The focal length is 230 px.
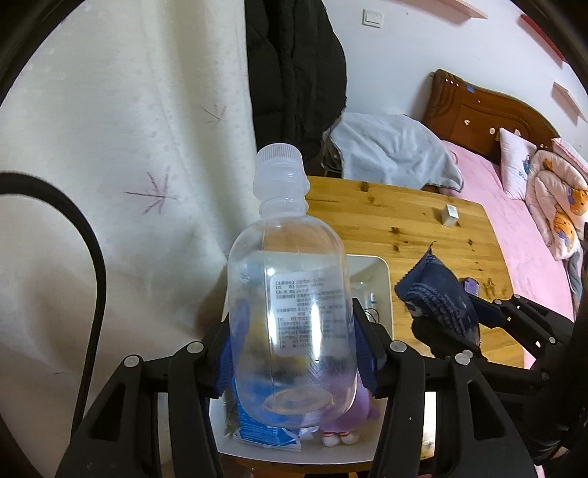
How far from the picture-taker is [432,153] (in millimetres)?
740

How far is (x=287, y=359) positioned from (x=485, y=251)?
2.271 feet

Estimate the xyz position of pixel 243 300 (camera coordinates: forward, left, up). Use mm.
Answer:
(89, 21, -22)

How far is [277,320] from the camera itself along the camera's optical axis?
83 millimetres

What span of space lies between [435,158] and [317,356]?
953 mm

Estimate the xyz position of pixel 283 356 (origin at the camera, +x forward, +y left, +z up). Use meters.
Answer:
(0.080, 0.004, -0.042)

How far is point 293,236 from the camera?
96 millimetres

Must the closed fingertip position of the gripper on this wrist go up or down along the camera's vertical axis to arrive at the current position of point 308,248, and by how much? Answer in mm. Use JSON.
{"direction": "up", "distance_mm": 34}

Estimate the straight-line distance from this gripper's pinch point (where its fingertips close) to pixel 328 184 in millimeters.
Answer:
449

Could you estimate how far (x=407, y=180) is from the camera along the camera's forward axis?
747 millimetres

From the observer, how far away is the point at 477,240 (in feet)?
1.647

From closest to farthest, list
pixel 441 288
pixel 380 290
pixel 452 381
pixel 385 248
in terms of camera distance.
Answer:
1. pixel 452 381
2. pixel 441 288
3. pixel 380 290
4. pixel 385 248

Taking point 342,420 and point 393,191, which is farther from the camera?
point 393,191

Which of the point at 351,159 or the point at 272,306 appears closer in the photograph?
the point at 272,306

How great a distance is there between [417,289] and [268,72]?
0.481m

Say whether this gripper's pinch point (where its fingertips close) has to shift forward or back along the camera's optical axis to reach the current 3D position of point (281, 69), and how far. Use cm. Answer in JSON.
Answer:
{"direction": "forward", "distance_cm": 24.5}

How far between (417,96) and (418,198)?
671 millimetres

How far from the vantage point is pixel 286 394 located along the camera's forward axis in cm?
7.8

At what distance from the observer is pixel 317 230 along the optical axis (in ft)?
0.329

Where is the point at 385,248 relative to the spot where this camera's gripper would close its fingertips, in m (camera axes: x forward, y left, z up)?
(0.316, -0.193, 0.032)

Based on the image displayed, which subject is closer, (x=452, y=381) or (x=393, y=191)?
(x=452, y=381)

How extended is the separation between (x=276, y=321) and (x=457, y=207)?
0.727 metres

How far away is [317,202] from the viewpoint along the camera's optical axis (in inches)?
19.43

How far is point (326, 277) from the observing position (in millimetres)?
90

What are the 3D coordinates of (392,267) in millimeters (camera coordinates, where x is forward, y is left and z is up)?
(423, -198, -40)

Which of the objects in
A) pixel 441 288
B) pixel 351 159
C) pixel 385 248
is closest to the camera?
pixel 441 288

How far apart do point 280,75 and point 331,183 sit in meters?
0.289
